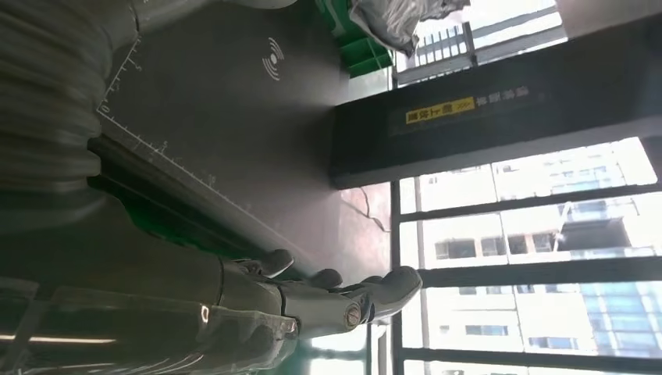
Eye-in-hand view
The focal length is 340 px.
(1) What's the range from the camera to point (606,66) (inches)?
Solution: 13.3 in
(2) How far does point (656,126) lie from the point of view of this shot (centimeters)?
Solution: 30.9 cm
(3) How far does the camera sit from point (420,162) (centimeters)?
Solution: 38.7 cm
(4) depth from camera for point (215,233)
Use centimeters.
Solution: 28.4 cm
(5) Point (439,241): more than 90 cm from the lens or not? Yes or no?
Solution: Yes
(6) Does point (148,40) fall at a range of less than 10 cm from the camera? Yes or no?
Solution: No
